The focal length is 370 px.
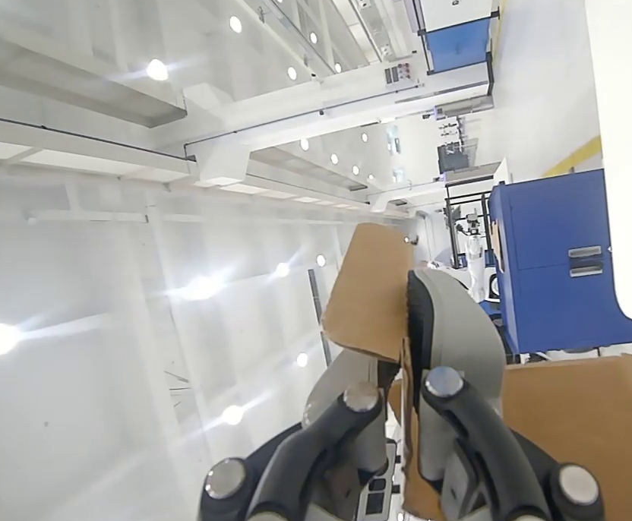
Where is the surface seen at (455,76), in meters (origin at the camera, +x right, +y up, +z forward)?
(2.007, 2.623, 5.099)

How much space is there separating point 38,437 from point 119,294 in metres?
1.445

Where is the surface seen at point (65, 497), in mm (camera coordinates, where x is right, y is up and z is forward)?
(-2048, -1924, 3102)

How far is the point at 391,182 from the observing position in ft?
25.302

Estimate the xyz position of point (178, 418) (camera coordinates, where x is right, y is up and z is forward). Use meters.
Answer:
(-1.453, -1.715, 4.128)

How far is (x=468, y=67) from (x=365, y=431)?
6115 mm

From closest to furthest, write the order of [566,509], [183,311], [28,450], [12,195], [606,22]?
[566,509] → [606,22] → [28,450] → [12,195] → [183,311]

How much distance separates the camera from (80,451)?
330.9 cm

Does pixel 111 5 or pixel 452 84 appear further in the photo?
pixel 452 84

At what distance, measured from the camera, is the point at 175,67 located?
4.890m

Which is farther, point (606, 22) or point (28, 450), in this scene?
point (28, 450)

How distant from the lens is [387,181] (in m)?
7.773

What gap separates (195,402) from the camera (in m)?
4.322

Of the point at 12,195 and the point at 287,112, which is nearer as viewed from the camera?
the point at 12,195

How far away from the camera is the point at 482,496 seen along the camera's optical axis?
61 millimetres

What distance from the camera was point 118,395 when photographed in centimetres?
371.6

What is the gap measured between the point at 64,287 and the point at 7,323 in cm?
53.6

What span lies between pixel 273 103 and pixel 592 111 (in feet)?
13.232

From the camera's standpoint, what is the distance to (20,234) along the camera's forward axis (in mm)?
3544

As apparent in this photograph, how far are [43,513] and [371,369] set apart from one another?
4063 millimetres

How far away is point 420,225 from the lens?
741.9 centimetres

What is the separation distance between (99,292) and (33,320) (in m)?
0.610

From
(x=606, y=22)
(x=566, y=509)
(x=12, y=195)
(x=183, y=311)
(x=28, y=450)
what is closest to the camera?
(x=566, y=509)
